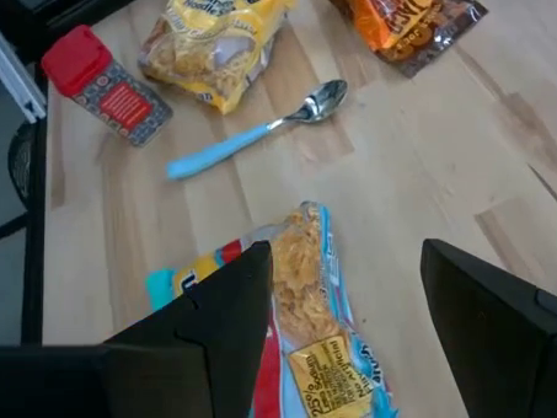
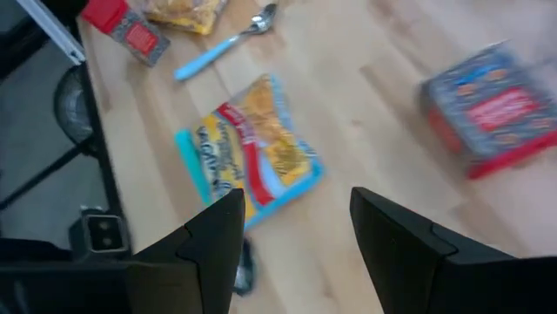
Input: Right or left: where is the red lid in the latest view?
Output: left
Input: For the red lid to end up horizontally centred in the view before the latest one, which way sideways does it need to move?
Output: right
